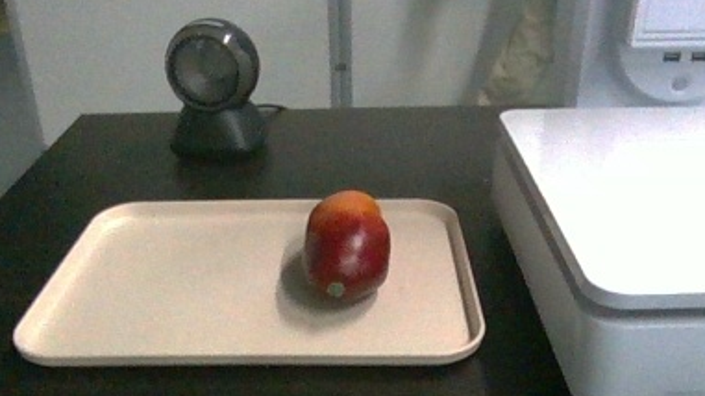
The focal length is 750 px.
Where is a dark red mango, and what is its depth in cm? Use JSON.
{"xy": [348, 247], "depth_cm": 49.5}
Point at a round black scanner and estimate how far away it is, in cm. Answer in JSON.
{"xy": [213, 87], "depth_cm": 74.6}
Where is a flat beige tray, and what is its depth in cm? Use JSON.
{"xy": [174, 293], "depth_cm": 53.7}
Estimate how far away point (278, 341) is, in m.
0.484
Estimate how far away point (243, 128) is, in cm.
76.5
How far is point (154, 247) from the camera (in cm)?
60.0
